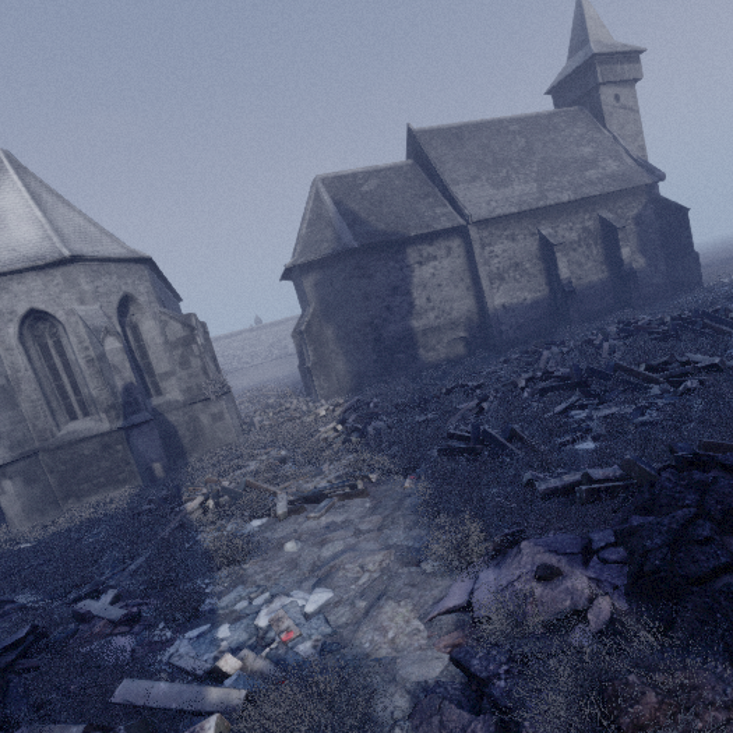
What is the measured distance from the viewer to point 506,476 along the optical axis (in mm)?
6899

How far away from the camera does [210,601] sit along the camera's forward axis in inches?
245

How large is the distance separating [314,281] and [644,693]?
21981 millimetres

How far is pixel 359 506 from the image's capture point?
26.8 feet

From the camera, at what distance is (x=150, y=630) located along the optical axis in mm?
5810

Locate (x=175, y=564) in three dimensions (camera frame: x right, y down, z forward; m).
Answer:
(-3.18, 3.33, 7.50)

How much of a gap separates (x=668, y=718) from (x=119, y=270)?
17.4m

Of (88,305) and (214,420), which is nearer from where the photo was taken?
(88,305)

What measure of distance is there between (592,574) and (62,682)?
5.57 m

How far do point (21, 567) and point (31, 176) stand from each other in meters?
13.2

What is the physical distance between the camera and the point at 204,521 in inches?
368

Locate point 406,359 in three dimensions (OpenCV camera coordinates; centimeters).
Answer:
(213, -31, 2273)

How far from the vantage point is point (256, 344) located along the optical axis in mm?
74210

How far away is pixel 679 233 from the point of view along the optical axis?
26.0 m

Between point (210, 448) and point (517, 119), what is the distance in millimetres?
26159

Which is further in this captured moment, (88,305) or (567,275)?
(567,275)

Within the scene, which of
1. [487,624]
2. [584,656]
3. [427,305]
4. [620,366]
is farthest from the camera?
[427,305]

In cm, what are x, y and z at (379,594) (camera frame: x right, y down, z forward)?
(16, 272, 518)

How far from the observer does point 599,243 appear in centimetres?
2534

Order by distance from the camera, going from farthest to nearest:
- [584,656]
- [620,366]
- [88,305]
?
[88,305], [620,366], [584,656]

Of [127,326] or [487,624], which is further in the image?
[127,326]

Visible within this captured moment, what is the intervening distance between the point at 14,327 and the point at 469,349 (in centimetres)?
1902

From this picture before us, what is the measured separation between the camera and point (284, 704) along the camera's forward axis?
11.0 feet
